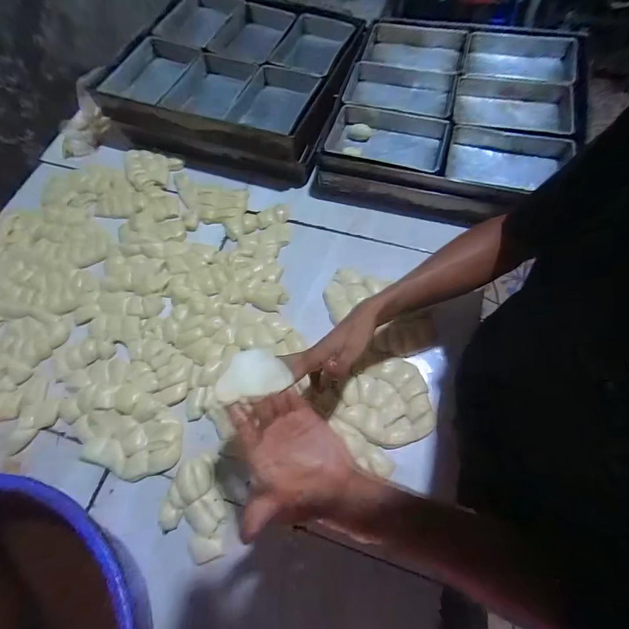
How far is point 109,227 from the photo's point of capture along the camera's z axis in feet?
2.271

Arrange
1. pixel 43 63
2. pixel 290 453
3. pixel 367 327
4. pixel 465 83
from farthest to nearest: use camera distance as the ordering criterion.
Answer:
pixel 43 63
pixel 465 83
pixel 367 327
pixel 290 453

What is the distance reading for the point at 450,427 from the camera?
497mm

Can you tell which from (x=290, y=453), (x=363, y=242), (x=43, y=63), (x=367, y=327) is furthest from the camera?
(x=43, y=63)

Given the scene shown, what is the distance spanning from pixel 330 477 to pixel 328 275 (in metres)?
0.407

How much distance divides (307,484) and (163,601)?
0.321 meters

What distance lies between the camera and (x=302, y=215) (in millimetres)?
701

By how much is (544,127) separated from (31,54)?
4.707 ft

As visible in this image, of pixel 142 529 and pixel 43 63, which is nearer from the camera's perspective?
pixel 142 529

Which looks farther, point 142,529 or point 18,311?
point 18,311

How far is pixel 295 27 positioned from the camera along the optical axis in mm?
837

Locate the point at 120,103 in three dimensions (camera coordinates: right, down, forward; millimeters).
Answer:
(-395, -431, 696)

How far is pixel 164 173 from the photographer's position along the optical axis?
75.6 cm

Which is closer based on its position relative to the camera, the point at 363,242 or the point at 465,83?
the point at 363,242

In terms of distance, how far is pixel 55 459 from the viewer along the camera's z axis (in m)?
0.531

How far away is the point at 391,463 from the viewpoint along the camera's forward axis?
48.7 cm

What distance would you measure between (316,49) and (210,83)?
0.294m

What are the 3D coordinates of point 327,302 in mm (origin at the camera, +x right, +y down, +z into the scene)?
(24, -22, 607)

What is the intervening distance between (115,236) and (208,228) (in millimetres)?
180

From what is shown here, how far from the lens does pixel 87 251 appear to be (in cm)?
66.8

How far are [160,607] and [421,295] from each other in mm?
516

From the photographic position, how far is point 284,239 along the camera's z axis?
668 mm

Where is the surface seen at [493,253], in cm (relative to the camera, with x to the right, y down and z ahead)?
(22.0, -7.6, 42.0)
